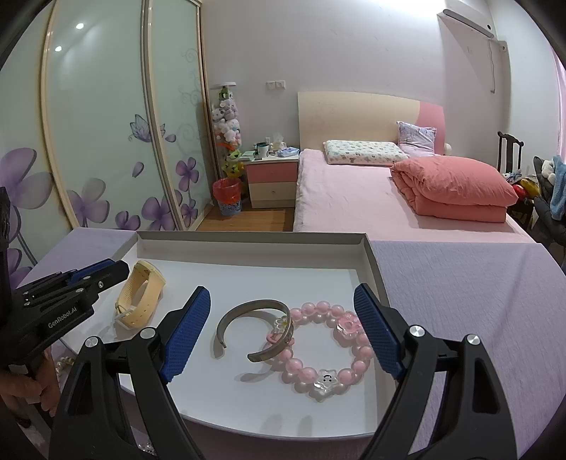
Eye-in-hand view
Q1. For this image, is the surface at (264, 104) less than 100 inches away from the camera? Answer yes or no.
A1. Yes

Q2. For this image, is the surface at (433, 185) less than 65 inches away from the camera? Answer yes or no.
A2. Yes

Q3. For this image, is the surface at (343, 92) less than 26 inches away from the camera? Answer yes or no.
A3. No

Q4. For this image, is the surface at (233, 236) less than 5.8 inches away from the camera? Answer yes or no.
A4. No

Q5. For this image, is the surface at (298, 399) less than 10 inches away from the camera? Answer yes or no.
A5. Yes

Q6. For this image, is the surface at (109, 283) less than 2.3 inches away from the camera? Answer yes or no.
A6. No

